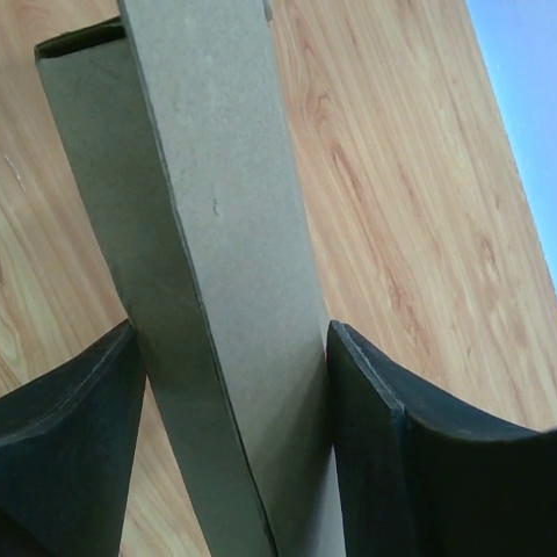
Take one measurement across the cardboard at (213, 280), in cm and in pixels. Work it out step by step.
Real size ≈ 5.0 cm
Endpoints: (122, 299), (313, 261)
Apparent size = sqrt((313 - 122)^2 + (299 - 261)^2) = 195 px
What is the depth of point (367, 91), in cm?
43.4
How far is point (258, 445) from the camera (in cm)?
11.9
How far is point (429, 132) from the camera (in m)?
0.50
